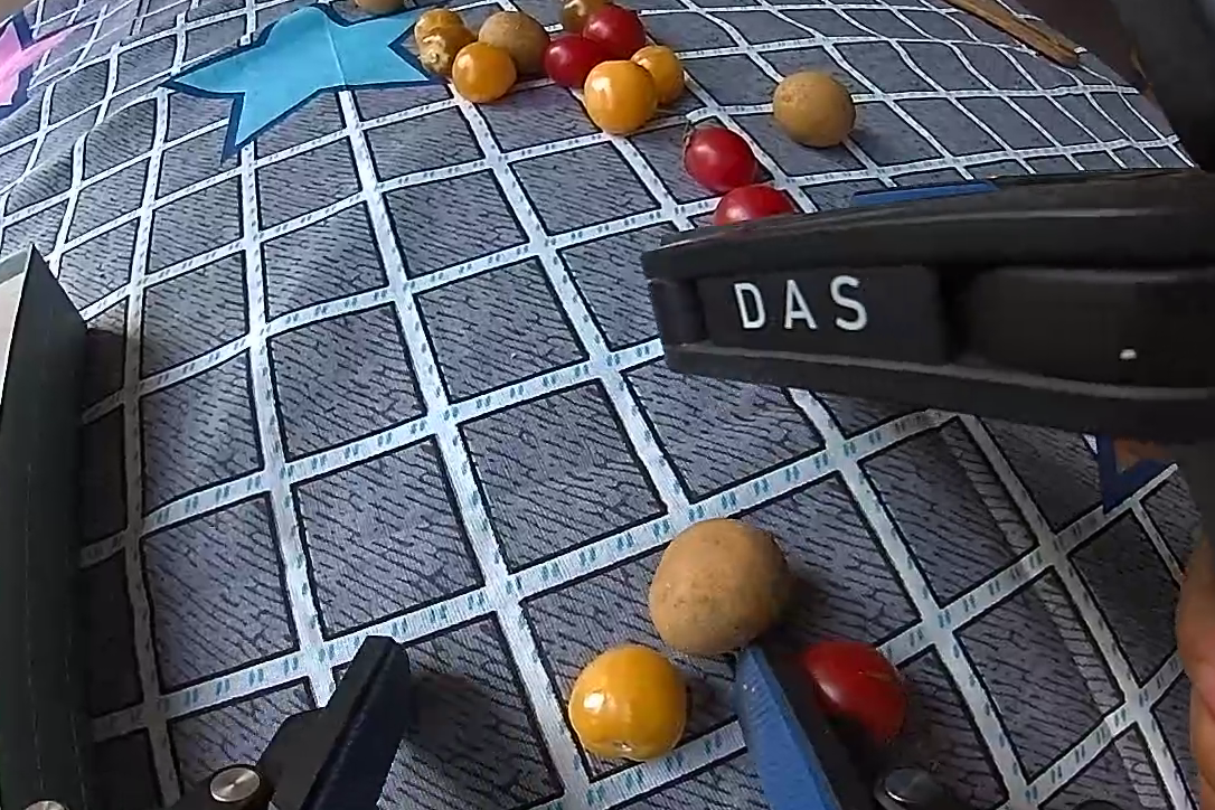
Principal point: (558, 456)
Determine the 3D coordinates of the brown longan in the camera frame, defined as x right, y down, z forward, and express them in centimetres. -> (2.5, 1.9, 11.3)
